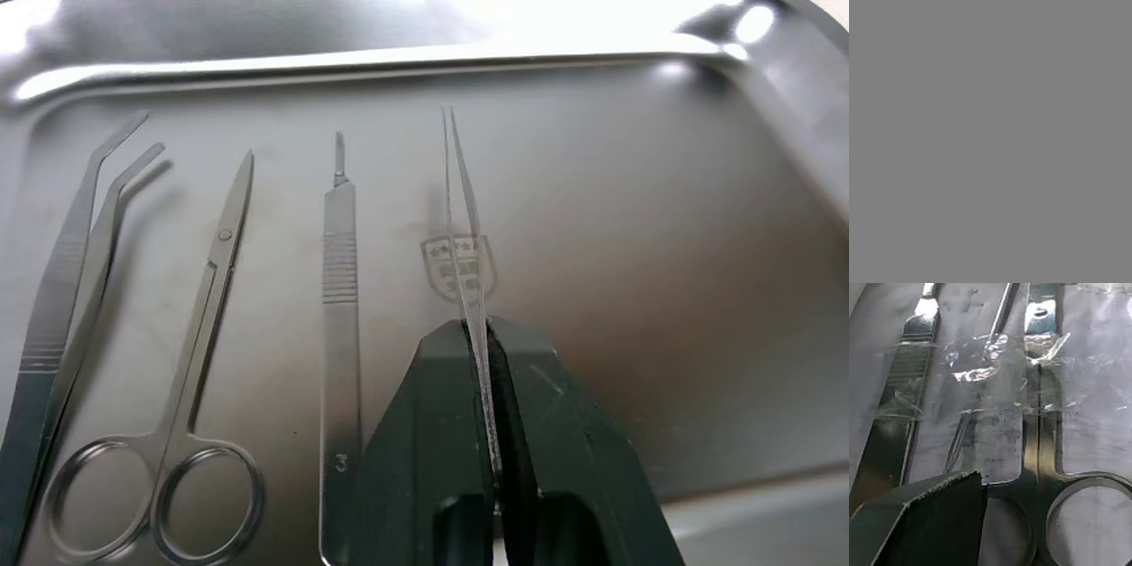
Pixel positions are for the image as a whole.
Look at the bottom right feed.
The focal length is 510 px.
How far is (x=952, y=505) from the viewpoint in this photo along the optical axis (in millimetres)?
86

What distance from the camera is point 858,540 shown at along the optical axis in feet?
0.219

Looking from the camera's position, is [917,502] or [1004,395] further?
[1004,395]

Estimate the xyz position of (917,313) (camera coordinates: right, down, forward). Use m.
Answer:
(-0.020, -0.032, 0.157)

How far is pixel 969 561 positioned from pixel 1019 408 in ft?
0.143

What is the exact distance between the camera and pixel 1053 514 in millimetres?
103

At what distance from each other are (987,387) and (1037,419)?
0.017 meters

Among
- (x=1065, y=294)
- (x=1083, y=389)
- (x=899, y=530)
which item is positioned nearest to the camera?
(x=899, y=530)

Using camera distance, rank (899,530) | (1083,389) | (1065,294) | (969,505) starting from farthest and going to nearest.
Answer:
(1065,294), (1083,389), (969,505), (899,530)

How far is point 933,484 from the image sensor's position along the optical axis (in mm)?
83

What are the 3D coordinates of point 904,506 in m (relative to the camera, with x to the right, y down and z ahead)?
(-0.011, 0.011, 0.071)

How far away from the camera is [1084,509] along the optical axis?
0.103 meters

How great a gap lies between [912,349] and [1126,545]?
0.081 meters

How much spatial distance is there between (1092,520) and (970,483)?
26mm

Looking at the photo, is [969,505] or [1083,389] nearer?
[969,505]

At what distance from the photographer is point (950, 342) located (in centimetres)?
14.5

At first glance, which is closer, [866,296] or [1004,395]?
[1004,395]

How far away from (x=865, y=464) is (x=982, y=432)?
0.026 metres

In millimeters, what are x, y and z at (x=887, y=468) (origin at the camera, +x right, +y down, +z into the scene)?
(-22, 10, 115)

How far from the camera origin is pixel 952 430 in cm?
12.1

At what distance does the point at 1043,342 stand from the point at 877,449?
0.051 metres

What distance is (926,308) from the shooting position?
0.158 meters

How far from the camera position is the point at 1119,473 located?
0.348 feet
